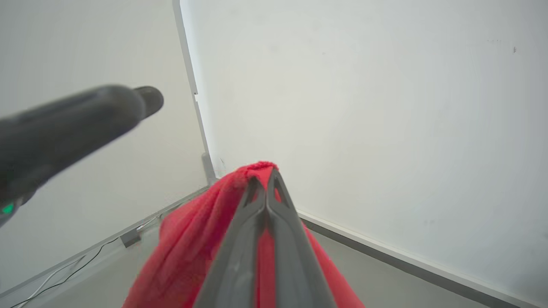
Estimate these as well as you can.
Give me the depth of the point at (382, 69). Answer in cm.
45.5cm
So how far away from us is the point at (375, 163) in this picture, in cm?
53.3cm
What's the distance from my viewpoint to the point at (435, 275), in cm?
52.1cm
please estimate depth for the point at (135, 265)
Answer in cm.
66.4cm
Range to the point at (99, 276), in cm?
62.8cm
